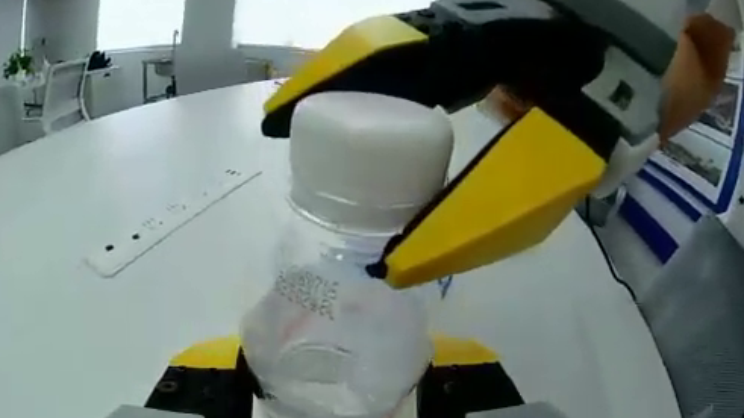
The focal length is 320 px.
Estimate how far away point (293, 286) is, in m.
0.073
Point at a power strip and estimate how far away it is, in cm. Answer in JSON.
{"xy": [167, 220], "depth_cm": 32.8}
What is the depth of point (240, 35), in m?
2.585
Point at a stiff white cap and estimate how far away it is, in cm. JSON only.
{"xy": [372, 156], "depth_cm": 5.1}
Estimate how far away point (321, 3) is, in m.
2.272
